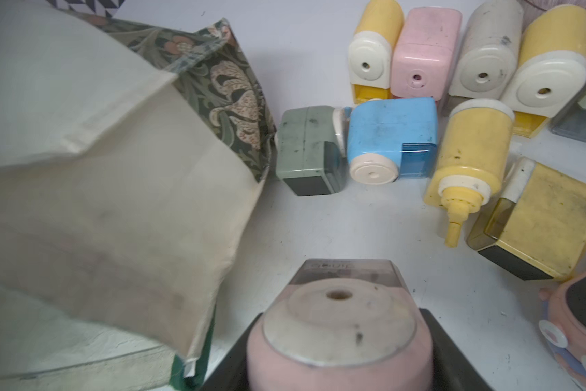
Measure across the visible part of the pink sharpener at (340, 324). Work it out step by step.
Actual size ≈ 5.5 cm
Edges: (253, 324), (427, 324)
Size in pixels = 427 − 253 = 174 px
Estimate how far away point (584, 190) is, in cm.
17.0
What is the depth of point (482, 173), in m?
0.160
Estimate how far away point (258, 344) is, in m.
0.066
